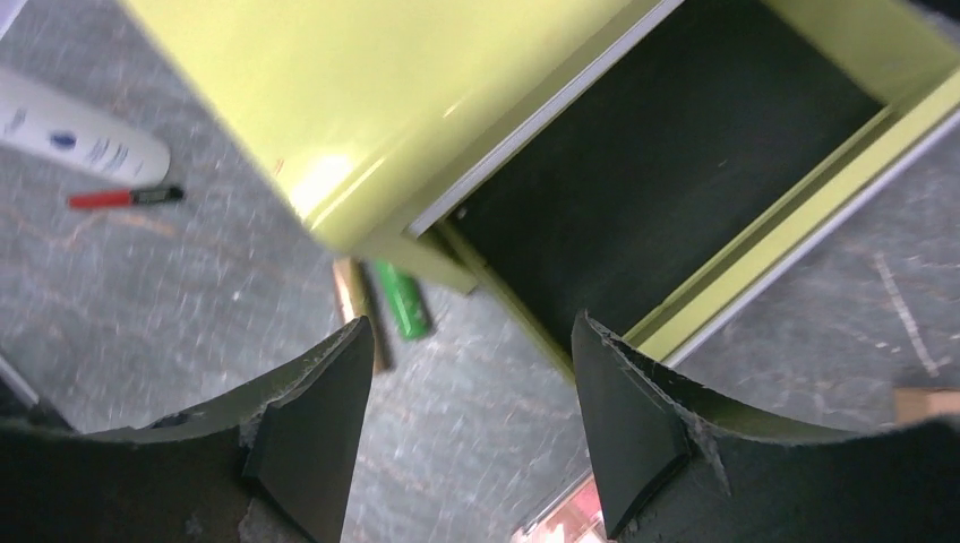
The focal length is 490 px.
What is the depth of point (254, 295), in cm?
35.6
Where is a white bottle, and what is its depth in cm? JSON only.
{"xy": [51, 127], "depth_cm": 30.6}
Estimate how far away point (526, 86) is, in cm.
15.0
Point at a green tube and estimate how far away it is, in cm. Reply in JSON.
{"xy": [401, 293], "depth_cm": 31.9}
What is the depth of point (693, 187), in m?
0.285
